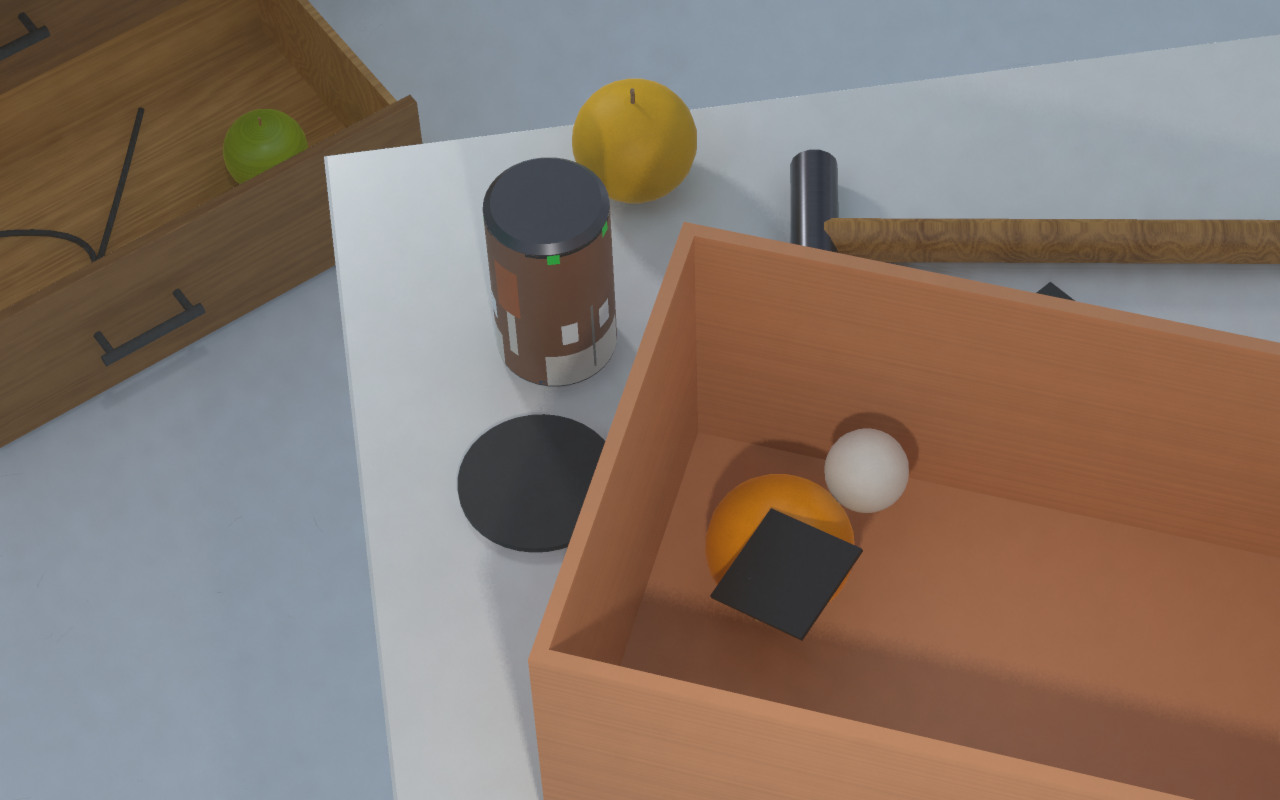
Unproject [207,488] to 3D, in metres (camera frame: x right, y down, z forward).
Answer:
(-0.390, 0.080, 2.682)

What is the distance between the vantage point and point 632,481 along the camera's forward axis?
1437 mm

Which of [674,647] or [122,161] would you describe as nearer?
[674,647]

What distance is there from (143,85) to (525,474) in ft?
4.83

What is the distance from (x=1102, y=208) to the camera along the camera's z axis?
168.3 centimetres

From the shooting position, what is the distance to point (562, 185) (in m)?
1.54

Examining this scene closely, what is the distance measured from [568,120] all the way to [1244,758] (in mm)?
1571

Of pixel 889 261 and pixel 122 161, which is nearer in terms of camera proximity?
pixel 889 261

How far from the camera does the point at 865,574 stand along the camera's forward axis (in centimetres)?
154.0

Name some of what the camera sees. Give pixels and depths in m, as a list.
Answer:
- can (551,270): 1.533 m
- hammer (1014,234): 1.642 m

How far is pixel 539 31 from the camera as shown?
2999 millimetres

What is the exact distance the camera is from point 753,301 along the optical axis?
1489mm

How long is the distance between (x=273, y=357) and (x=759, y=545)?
1.37m

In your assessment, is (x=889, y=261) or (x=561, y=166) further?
(x=889, y=261)

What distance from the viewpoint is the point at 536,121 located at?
2929 millimetres

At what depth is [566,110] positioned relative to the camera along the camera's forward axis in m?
2.94

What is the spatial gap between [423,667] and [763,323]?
24.7 cm

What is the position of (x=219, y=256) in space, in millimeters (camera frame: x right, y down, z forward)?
(-383, -131, 2706)
